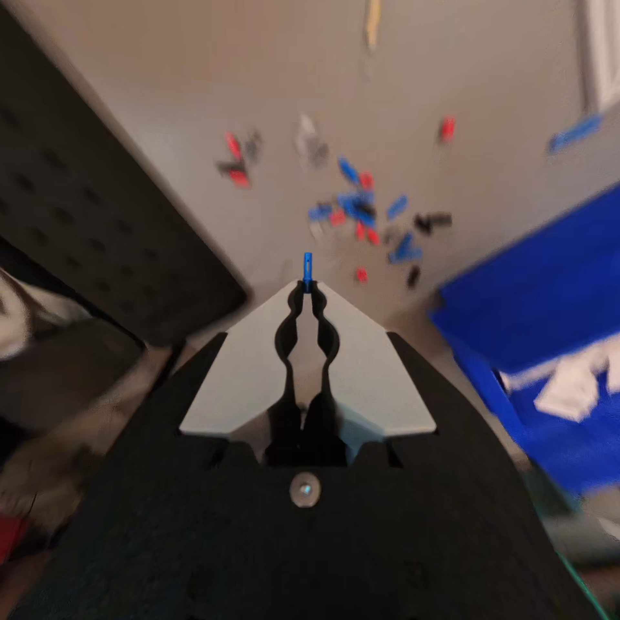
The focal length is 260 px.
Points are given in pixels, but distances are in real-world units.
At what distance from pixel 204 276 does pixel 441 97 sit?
18.1cm

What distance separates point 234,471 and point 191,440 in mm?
16

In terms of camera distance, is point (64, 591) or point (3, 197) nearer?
point (64, 591)

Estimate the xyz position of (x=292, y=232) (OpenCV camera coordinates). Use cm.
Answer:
(-1.3, -5.5, 18.7)

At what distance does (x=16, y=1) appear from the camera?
12.0 cm

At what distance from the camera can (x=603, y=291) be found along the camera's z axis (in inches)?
5.13

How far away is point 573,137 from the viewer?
15.6cm

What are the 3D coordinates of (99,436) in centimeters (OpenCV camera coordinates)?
(-125.3, 75.4, 155.2)

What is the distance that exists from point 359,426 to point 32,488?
9.635 ft

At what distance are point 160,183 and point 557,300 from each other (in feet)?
0.800

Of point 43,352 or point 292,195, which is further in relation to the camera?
point 43,352

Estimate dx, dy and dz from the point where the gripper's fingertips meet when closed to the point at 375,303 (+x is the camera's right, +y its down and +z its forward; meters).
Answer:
(0.058, 0.009, 0.075)

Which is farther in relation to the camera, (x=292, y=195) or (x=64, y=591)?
(x=292, y=195)

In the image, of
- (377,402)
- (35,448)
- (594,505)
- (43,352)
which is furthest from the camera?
(35,448)

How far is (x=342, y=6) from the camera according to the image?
0.125m

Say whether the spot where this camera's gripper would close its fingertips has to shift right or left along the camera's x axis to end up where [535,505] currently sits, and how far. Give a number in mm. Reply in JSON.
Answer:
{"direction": "right", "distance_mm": 486}

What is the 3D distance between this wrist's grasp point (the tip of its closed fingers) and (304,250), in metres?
0.052

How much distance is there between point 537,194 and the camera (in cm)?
17.9

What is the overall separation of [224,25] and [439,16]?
0.346 ft

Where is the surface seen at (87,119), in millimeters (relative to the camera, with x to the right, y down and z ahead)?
(-117, -101, 138)

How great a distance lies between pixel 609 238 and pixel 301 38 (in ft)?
0.664

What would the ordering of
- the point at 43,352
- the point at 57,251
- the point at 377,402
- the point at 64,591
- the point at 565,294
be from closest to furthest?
1. the point at 64,591
2. the point at 377,402
3. the point at 565,294
4. the point at 57,251
5. the point at 43,352

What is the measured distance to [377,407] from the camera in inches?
2.72

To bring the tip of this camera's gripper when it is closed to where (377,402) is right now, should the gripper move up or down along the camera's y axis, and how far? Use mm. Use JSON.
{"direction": "down", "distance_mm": 40}

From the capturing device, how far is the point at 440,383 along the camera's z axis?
7.6 cm

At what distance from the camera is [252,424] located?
6.5cm

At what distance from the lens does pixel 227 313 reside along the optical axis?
0.668 ft
